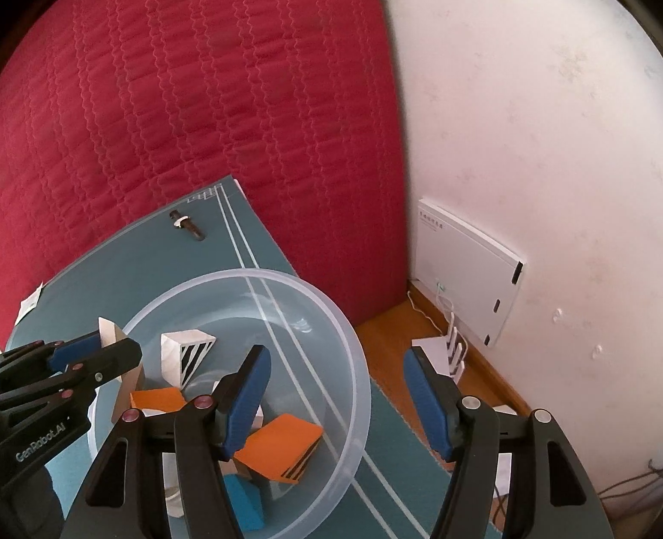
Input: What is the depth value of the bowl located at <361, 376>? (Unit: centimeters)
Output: 13.9 centimeters
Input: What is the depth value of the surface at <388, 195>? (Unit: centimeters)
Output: 80.0 centimeters
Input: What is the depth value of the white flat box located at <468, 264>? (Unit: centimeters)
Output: 69.1 centimeters
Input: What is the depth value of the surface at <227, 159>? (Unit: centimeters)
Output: 55.2 centimeters
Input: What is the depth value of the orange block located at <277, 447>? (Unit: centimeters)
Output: 11.7 centimeters
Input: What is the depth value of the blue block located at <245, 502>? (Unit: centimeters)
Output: 9.8 centimeters
